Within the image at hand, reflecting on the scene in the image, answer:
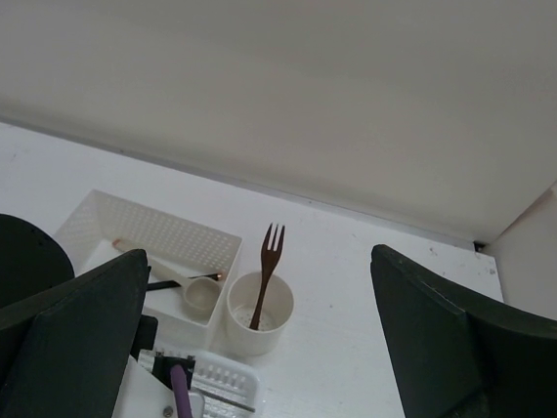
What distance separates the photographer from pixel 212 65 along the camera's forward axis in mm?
525

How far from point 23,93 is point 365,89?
55.6 centimetres

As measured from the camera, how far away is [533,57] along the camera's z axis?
437 mm

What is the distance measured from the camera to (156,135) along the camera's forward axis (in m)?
0.645

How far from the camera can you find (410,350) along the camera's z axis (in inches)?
4.25

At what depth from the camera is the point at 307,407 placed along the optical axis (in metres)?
0.445

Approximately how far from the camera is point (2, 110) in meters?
0.668

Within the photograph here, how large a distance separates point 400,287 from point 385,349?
1.434ft

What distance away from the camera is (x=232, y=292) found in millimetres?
440

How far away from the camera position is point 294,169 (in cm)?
64.1

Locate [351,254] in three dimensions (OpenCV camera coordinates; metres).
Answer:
(0.112, 0.070, 0.599)

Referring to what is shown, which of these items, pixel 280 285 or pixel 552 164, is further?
pixel 552 164

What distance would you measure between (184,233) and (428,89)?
36.0 cm

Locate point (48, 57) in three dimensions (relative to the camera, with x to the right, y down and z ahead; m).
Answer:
(-0.345, -0.228, 0.566)

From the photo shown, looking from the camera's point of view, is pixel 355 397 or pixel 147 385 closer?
pixel 147 385

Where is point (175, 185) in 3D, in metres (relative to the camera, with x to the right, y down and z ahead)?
(-0.168, -0.039, 0.626)

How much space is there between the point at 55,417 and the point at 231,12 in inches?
18.69

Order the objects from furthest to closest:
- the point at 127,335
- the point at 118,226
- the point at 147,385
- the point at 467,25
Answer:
the point at 118,226
the point at 467,25
the point at 147,385
the point at 127,335

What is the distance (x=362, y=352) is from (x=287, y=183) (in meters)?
0.299

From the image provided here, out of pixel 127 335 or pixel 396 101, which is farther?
pixel 396 101

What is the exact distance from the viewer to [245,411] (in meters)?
0.424

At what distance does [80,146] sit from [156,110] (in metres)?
0.157

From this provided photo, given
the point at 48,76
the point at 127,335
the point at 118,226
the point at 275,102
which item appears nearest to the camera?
the point at 127,335
